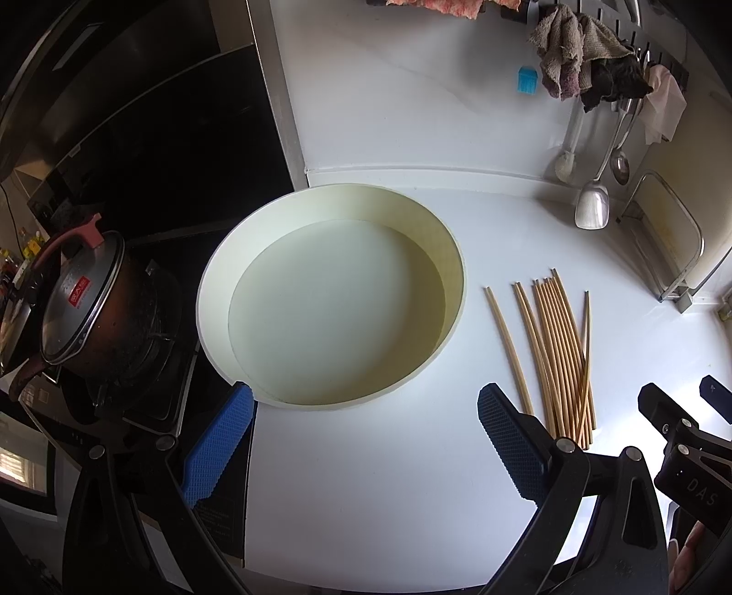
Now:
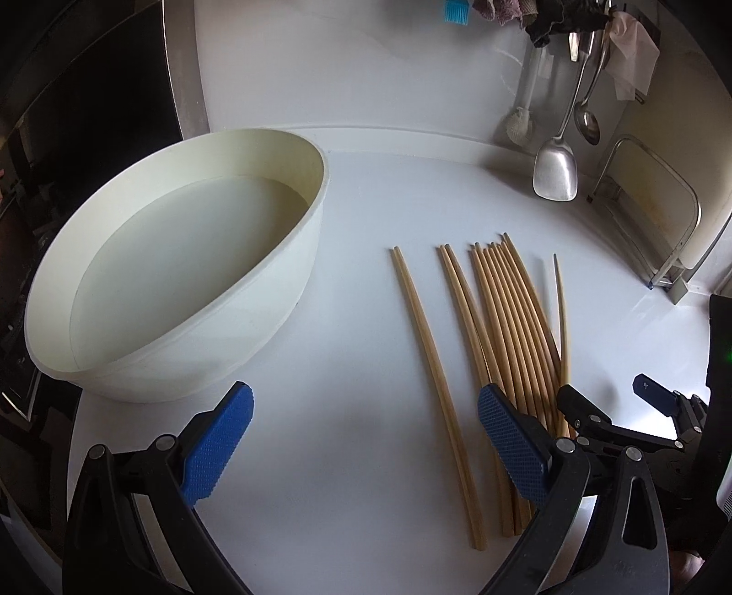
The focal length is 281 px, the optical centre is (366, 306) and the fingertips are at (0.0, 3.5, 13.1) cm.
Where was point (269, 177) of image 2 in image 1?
[386, 225]
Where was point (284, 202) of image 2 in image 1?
[406, 248]
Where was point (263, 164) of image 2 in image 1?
[381, 214]
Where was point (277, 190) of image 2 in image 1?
[396, 237]
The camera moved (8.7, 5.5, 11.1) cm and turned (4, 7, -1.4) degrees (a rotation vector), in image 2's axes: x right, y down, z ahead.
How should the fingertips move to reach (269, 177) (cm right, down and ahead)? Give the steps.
Same point in image 1: (386, 225)
Lens distortion: too large to triangulate
Depth by eye ≈ 26.4 cm
Right of the camera ≈ -10.3 cm
Down from the camera ≈ -13.7 cm
From the fingertips = (right, down, depth) - fingertips = (-10.3, -13.7, 26.4) - (0.0, 3.5, 13.1) = (-10.3, -17.2, 13.3) cm
Between the fingers? no
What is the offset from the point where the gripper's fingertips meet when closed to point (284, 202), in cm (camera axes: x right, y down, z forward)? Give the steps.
Same point in image 1: (406, 248)
Lens distortion: too large to triangulate
Depth by eye ≈ 23.9 cm
Right of the camera ≈ -7.6 cm
Down from the camera ≈ -9.6 cm
From the fingertips = (right, down, depth) - fingertips = (-7.6, -9.6, 23.9) - (0.0, 3.5, 13.1) = (-7.6, -13.1, 10.8) cm
Between the fingers? no
